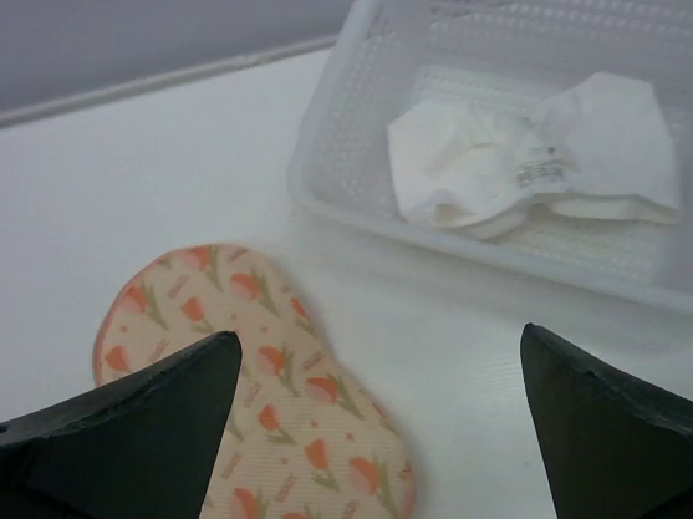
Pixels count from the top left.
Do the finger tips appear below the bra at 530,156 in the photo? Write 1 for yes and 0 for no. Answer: 1.
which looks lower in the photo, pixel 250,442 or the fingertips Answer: Pixel 250,442 is lower in the photo.
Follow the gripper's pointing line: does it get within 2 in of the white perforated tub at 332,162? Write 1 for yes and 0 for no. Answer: 0
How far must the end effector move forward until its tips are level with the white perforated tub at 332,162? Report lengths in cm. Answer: Measured along the approach axis, the fingertips are short of the white perforated tub at 332,162 by 26.9 cm.
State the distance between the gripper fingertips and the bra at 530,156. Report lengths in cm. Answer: The bra at 530,156 sits 29.7 cm from the gripper's fingertips.
